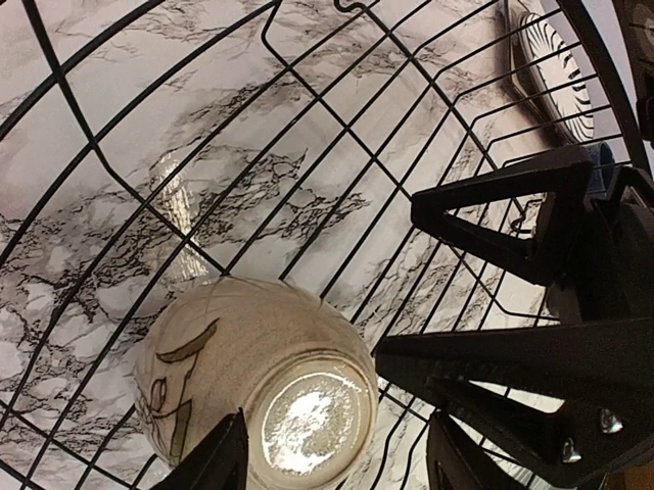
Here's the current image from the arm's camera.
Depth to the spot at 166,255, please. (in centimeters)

Seen from the camera, the spot at 166,255 lies at a depth of 17.6 centimeters.

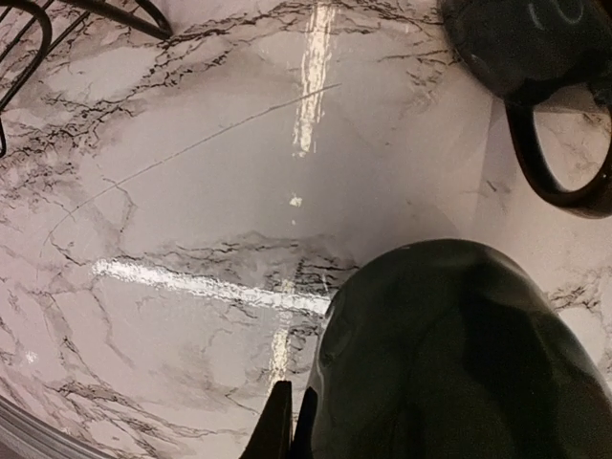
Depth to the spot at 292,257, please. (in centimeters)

Seen from the camera, the spot at 292,257 lies at a depth of 14.4 centimeters.

